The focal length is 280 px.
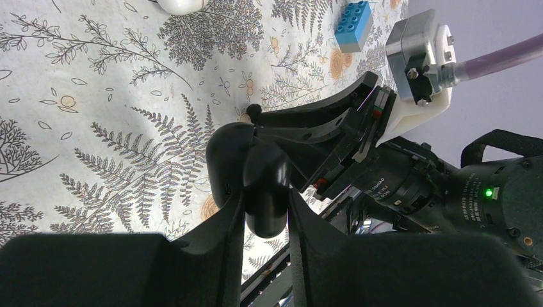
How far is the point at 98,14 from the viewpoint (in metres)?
0.174

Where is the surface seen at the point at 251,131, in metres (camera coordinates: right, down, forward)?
(-0.011, -0.013, 0.139)

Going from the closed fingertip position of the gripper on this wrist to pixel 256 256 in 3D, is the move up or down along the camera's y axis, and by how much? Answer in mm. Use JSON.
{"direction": "down", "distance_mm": 108}

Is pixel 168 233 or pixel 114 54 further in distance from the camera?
pixel 168 233

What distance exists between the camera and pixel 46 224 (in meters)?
0.171

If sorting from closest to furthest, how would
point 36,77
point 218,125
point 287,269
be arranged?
point 36,77, point 218,125, point 287,269

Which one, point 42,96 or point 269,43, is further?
point 269,43

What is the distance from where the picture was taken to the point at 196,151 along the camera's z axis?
25.0 cm

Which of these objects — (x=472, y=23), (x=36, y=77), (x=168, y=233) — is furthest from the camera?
(x=472, y=23)

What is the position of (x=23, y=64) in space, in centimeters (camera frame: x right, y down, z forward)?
(-13.8, -5.1, 15.1)

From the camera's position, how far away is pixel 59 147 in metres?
0.169

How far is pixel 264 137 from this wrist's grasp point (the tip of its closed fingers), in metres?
0.110

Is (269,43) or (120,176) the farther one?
(269,43)

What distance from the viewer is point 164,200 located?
0.764 feet

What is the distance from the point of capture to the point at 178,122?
9.09 inches

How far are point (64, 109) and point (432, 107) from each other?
0.221m

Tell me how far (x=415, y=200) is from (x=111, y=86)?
0.779 ft

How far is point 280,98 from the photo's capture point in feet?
1.089

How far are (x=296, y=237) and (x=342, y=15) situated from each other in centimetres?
41.1

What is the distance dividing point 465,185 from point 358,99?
0.094m

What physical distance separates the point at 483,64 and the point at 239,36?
0.675 ft

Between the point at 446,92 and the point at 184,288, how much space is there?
0.529ft

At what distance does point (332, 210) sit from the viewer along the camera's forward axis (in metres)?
0.507

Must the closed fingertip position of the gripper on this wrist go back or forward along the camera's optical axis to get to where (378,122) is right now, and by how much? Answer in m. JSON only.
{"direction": "forward", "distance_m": 0.044}

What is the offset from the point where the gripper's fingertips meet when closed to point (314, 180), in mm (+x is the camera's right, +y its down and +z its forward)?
(39, 2, 95)

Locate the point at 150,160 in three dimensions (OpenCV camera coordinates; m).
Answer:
(-0.097, 0.004, 0.217)

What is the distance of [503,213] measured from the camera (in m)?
0.142
